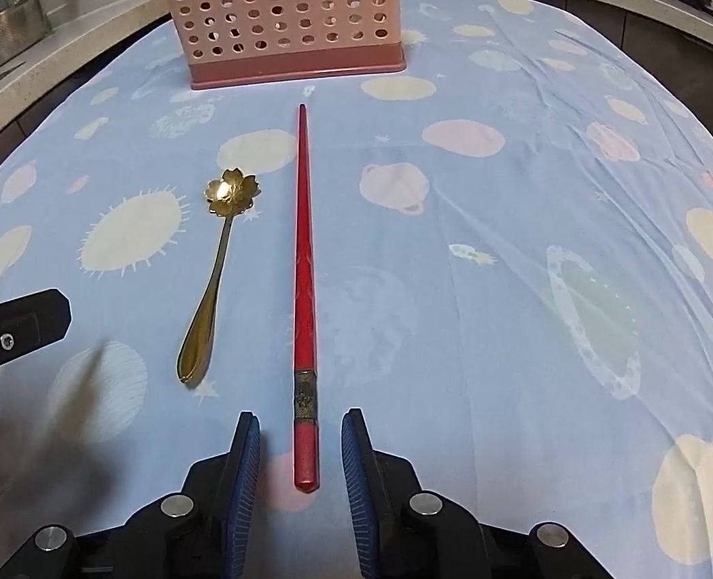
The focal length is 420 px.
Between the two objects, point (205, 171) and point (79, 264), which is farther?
point (205, 171)

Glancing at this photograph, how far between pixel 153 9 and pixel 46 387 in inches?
26.35

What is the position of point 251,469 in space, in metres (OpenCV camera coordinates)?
(-0.027, 0.048, 0.103)

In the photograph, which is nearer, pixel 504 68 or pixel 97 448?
pixel 97 448

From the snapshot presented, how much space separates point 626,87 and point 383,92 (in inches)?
9.67

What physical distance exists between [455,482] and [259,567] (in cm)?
6.3

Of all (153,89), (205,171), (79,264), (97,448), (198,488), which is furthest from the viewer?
(153,89)

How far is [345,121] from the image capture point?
0.251 meters

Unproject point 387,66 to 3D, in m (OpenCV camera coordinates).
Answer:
(0.030, -0.179, 0.306)

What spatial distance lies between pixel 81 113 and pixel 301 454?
40.4 cm

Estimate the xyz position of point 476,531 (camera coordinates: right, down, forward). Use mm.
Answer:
(24, 44, 68)

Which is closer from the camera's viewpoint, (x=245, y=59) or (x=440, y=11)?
(x=245, y=59)

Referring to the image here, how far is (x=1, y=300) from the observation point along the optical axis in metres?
0.176

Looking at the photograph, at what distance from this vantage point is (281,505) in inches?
4.45

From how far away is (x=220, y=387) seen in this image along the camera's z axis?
140mm

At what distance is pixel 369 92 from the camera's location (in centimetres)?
27.8

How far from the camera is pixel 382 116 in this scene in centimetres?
25.3

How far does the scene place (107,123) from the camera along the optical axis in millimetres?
298

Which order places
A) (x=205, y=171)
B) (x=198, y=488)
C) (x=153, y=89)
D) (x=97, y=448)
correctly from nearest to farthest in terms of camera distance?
(x=198, y=488) < (x=97, y=448) < (x=205, y=171) < (x=153, y=89)

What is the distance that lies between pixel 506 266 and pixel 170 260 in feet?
0.491

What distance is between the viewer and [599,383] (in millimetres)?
132

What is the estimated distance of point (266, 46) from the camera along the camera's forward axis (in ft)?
0.952
